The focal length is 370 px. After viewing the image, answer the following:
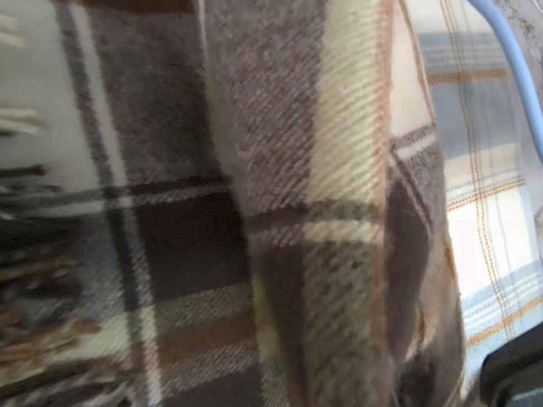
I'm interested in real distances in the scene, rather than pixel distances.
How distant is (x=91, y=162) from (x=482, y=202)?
0.854ft

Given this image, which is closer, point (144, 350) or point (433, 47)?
point (144, 350)

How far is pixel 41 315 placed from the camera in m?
0.16

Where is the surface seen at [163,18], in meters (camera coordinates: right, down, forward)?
(-0.044, -0.076, 0.174)

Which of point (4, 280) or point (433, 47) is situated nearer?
point (4, 280)

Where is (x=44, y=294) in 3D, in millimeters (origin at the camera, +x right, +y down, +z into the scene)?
(-77, 30, 157)

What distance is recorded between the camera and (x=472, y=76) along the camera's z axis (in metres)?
0.27

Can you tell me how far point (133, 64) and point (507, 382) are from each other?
0.17 metres

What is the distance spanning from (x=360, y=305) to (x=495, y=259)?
0.27 metres

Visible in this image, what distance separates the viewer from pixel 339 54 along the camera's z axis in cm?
8.9

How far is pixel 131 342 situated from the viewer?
0.17 metres

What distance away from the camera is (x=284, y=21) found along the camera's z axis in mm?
99

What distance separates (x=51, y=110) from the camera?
155 millimetres

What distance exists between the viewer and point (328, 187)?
8.0 cm

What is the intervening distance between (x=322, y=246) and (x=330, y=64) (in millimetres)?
43

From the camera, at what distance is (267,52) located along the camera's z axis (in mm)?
98

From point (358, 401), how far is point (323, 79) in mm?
67

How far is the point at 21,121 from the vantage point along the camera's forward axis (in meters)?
0.15

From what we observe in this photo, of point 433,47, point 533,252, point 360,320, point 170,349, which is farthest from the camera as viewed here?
point 533,252

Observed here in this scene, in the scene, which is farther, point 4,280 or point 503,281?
point 503,281

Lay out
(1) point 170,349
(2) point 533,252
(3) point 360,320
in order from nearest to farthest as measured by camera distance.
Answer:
(3) point 360,320 → (1) point 170,349 → (2) point 533,252

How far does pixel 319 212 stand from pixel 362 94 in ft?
0.10

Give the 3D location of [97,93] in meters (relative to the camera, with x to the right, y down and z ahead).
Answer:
(-0.063, -0.040, 0.161)
